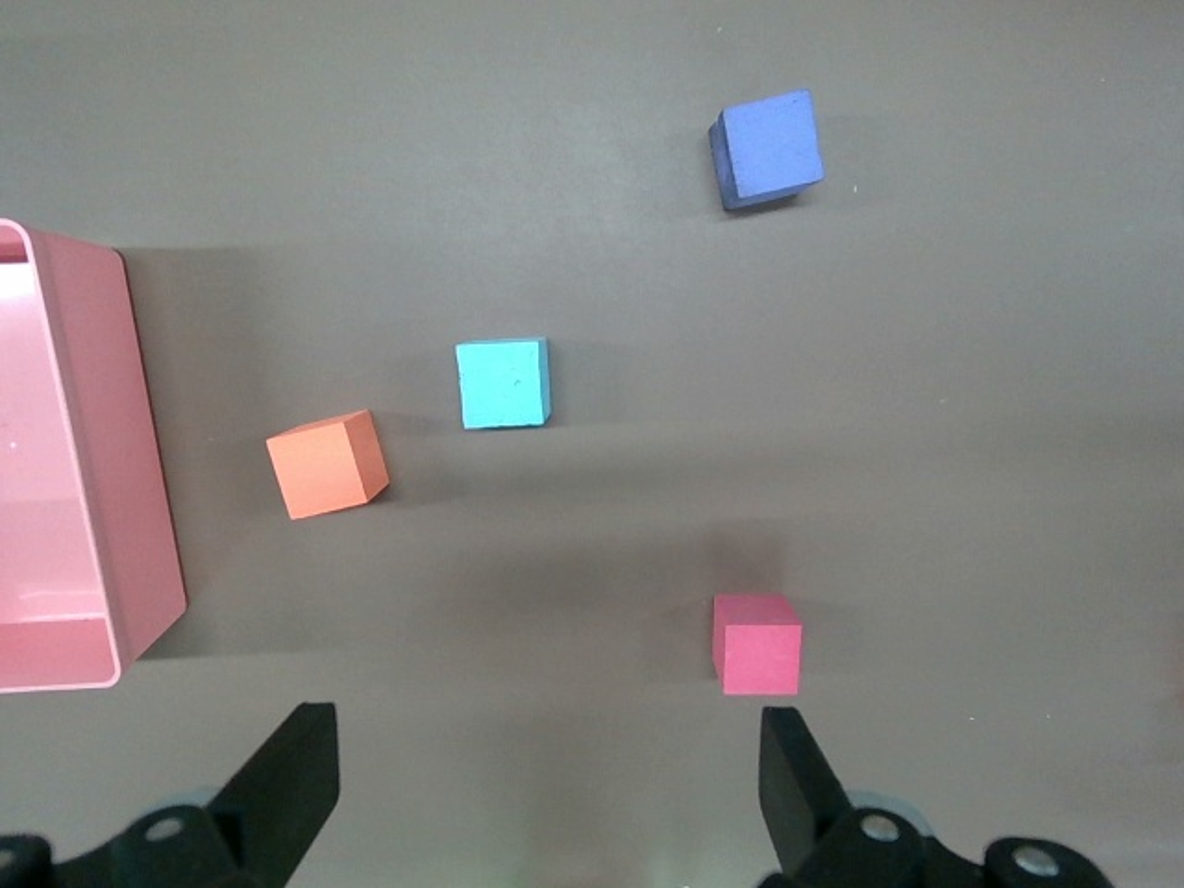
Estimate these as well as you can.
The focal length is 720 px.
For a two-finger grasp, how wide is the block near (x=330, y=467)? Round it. 8 cm
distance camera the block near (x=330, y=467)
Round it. 52 cm
